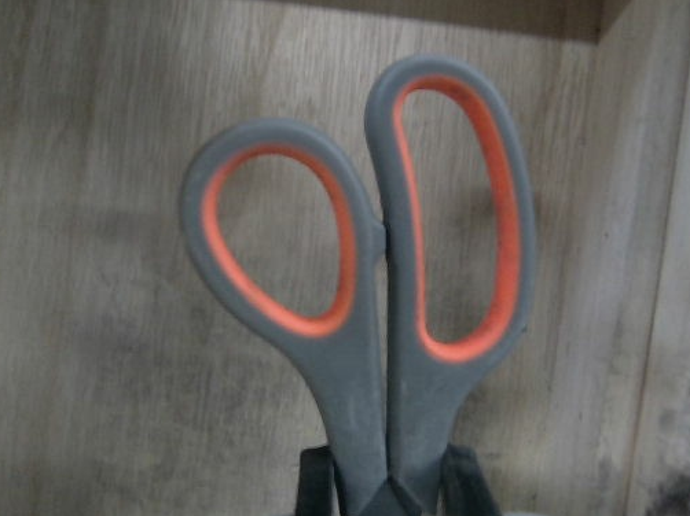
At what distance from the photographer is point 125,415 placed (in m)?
0.196

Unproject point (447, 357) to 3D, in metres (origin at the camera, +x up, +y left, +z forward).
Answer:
(-0.023, -0.023, 0.147)

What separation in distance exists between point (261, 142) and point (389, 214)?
3.3 cm

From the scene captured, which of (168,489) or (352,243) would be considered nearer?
(352,243)

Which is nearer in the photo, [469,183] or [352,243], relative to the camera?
[352,243]

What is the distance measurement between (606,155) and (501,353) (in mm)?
73

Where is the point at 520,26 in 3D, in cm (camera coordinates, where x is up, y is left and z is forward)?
(7.1, -5.4, 19.6)

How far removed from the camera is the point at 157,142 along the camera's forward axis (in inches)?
7.60

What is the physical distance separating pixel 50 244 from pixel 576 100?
16.8cm

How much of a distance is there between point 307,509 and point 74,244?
113mm

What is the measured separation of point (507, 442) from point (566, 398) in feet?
0.081

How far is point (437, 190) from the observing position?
0.649 ft

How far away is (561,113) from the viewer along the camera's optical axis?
0.652 feet

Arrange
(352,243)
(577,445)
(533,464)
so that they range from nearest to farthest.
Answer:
(352,243) < (577,445) < (533,464)

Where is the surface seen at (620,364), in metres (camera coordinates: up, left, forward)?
(-0.028, -0.072, 0.167)

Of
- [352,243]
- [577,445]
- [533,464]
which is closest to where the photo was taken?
[352,243]

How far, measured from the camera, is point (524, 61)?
19.7 centimetres

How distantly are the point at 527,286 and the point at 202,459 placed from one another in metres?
0.113

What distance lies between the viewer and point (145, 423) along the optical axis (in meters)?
0.197

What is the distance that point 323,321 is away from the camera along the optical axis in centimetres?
14.1

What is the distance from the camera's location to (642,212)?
0.168 m

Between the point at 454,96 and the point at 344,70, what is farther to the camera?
the point at 344,70

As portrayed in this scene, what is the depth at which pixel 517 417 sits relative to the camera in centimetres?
20.2
